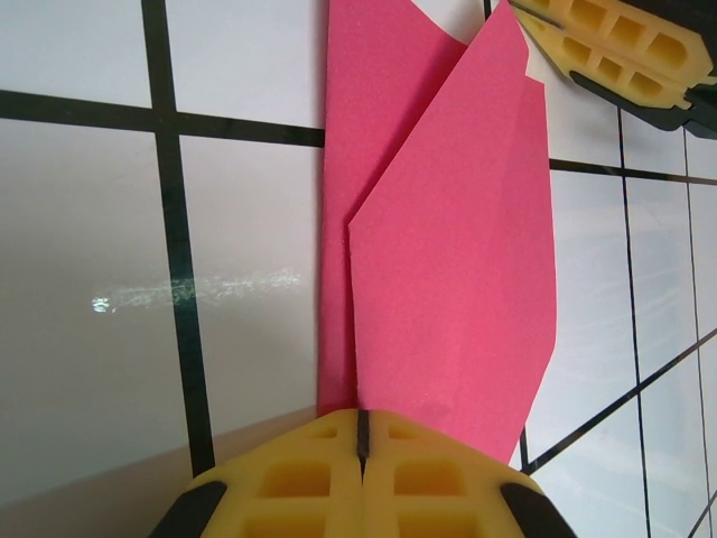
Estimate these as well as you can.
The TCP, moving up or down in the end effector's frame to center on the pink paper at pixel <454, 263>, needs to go 2.2 centimeters up.
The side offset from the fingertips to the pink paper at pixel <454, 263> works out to 2.4 centimeters to the right.
